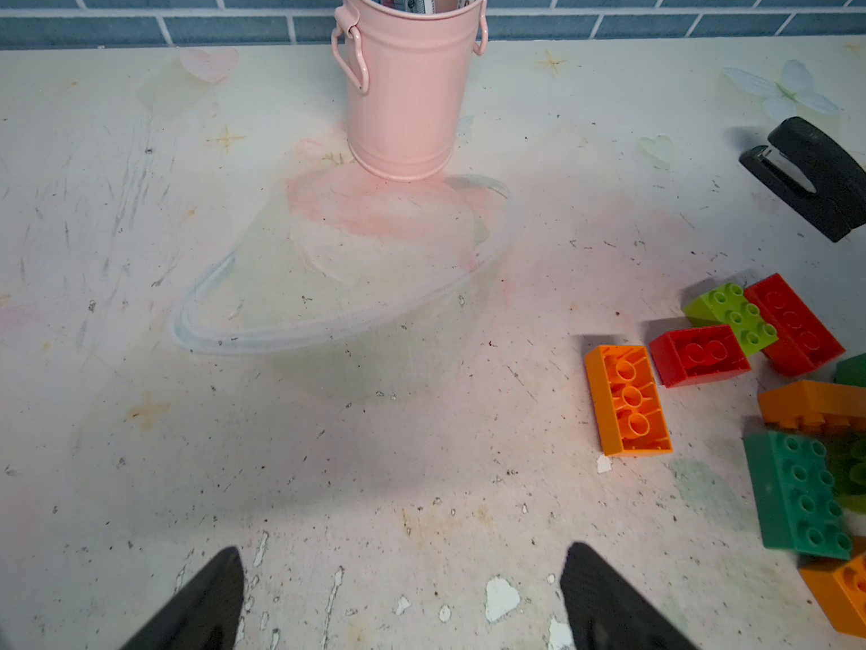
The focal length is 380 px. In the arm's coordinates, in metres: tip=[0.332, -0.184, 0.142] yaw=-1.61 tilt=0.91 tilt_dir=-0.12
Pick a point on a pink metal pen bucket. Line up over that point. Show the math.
Pink metal pen bucket: pixel (406, 55)
Spot straight below the gripper: (379, 534)
Offset right in the picture ≈ 0.005 m
Offset up in the picture ≈ 0.247 m
Picture right, in the arm's axes = (cos(yaw), sin(yaw)) = (cos(-1.61), sin(-1.61)) = (-0.039, -0.999)
Picture up, in the arm's axes = (-sin(yaw), cos(yaw)) = (0.999, -0.039)
Move = offset right × picture right + offset up × picture up = 0.005 × (-0.039, -0.999) + 0.247 × (0.999, -0.039) = (0.247, -0.015) m
Target = tip + move = (0.332, -0.184) + (0.247, -0.015) = (0.579, -0.199) m
Distance to move = √(0.247² + (-0.015)²) = 0.247 m
Lined up already (within 0.02 m)? 0.247 ≥ 0.02, so no
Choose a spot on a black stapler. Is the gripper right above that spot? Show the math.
Black stapler: pixel (844, 202)
Spot straight below the gripper: (379, 534)
Offset right in the picture ≈ 0.368 m
Offset up in the picture ≈ 0.227 m
Picture right, in the arm's axes = (cos(yaw), sin(yaw)) = (cos(-1.61), sin(-1.61)) = (-0.039, -0.999)
Picture up, in the arm's axes = (-sin(yaw), cos(yaw)) = (0.999, -0.039)
Move = offset right × picture right + offset up × picture up = 0.368 × (-0.039, -0.999) + 0.227 × (0.999, -0.039) = (0.212, -0.376) m
Target = tip + move = (0.332, -0.184) + (0.212, -0.376) = (0.544, -0.560) m
Distance to move = √(0.212² + (-0.376)²) = 0.432 m
Lined up (within 0.02 m)? 0.432 ≥ 0.02, so no
